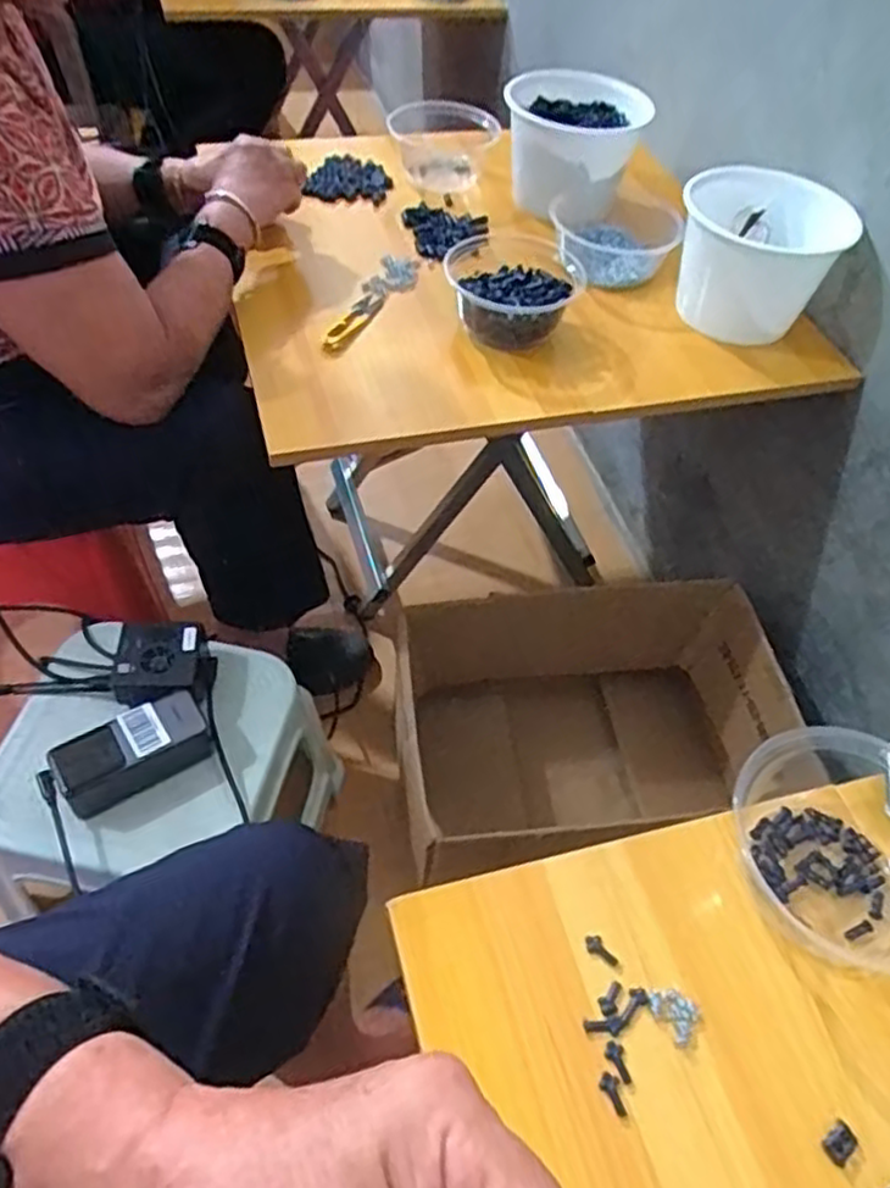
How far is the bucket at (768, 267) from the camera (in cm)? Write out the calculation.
Edges: (683, 236), (862, 236)
Actual size: about 19.0 cm
Size in pixels = 862 - 683 = 179 px
Focal length: about 820 px
Distance from the camera = focal length * actual size / size in pixels = 820 * 19.0 / 179 = 87.0 cm
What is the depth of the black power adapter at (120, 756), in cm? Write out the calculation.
Edges: (59, 790), (203, 715)
Actual size: about 14.7 cm
Size in pixels = sqrt((203 - 59)^2 + (790 - 715)^2) = 162 px
Distance from the camera = focal length * actual size / size in pixels = 820 * 14.7 / 162 = 74.4 cm
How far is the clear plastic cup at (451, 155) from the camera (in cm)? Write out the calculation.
Edges: (387, 129), (501, 129)
Actual size: about 14.6 cm
Size in pixels = 501 - 387 = 114 px
Distance from the camera = focal length * actual size / size in pixels = 820 * 14.6 / 114 = 105.0 cm
